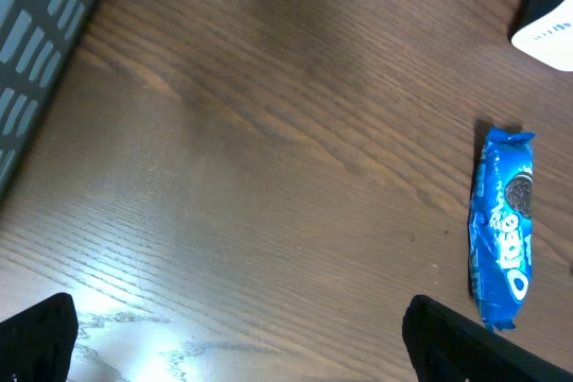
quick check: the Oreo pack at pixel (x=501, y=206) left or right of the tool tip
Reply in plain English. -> The Oreo pack at pixel (x=501, y=206) lies to the gripper's right.
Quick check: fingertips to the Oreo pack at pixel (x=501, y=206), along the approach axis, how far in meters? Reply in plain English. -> The approach-axis offset between the TCP and the Oreo pack at pixel (x=501, y=206) is 0.222 meters.
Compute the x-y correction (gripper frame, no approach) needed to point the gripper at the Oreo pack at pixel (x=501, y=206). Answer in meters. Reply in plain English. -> The alignment correction needed for the Oreo pack at pixel (x=501, y=206) in the gripper's own frame is 0.257 meters to the right and 0.086 meters down.
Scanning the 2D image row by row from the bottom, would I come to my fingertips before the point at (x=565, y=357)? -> No.
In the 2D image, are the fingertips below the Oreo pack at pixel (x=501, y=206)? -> Yes.
